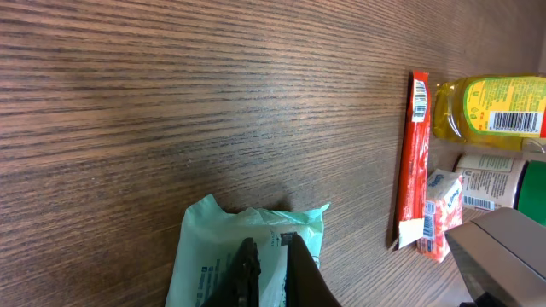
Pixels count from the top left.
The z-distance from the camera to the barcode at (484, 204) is 301 millimetres.
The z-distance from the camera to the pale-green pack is 95 millimetres.
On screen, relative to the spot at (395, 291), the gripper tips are higher.
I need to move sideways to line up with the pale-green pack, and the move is 19 millimetres left.
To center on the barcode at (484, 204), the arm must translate right.
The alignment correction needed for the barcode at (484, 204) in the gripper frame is 231 millimetres right and 110 millimetres down.
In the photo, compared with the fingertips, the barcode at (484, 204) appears higher.
